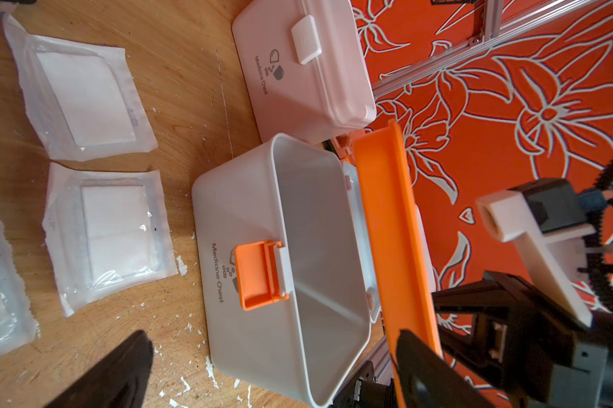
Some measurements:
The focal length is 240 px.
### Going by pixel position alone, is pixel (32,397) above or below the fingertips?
below

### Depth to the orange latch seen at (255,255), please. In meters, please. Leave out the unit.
0.188

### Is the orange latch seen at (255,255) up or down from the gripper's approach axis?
down

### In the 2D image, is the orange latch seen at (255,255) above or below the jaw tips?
above

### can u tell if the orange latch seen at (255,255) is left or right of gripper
left

